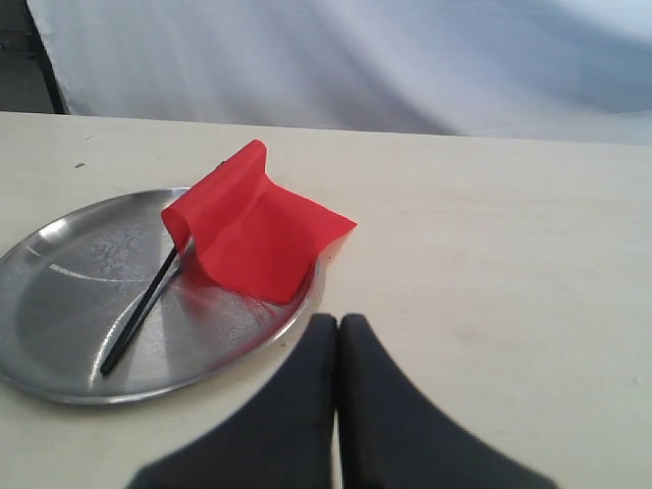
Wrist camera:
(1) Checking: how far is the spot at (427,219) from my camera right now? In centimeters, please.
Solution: The spot at (427,219) appears at a camera distance of 50.1 cm.
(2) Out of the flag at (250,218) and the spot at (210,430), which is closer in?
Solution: Of the flag at (250,218) and the spot at (210,430), nearest the camera position is the spot at (210,430).
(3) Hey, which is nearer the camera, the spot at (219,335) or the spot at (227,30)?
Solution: When the spot at (219,335) and the spot at (227,30) are compared by distance to the camera, the closer is the spot at (219,335).
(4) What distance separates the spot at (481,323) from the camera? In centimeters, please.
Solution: The spot at (481,323) has a depth from the camera of 38.0 cm.
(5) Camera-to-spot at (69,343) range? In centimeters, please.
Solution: In this image, the depth of the spot at (69,343) is roughly 35.6 cm.
